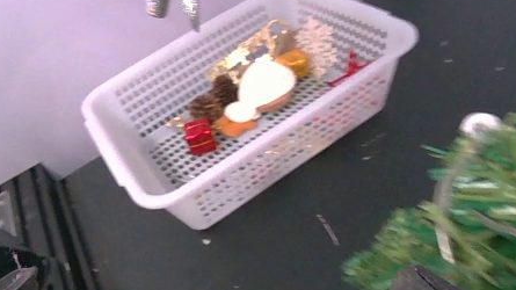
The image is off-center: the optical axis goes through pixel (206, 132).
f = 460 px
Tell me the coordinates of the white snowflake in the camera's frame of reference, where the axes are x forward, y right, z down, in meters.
0.620, 0.150, -0.130

